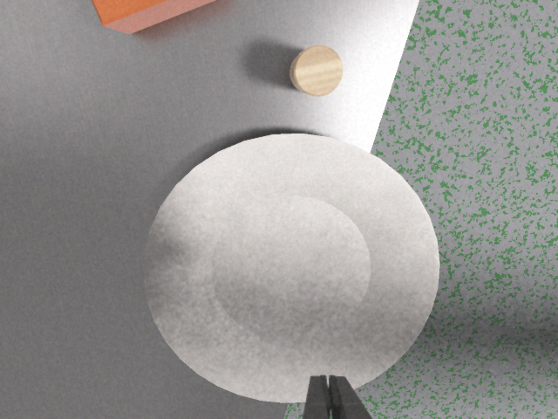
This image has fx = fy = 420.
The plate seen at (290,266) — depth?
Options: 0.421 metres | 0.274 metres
0.274 metres
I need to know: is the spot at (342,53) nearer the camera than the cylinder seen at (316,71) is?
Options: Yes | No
No
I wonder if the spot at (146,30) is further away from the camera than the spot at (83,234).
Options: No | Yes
No
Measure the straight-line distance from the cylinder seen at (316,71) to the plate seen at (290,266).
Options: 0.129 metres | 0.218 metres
0.129 metres
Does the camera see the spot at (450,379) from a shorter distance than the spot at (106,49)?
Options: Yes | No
No
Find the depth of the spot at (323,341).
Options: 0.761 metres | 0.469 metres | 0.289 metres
0.289 metres
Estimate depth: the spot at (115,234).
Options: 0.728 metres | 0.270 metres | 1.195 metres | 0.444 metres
0.270 metres
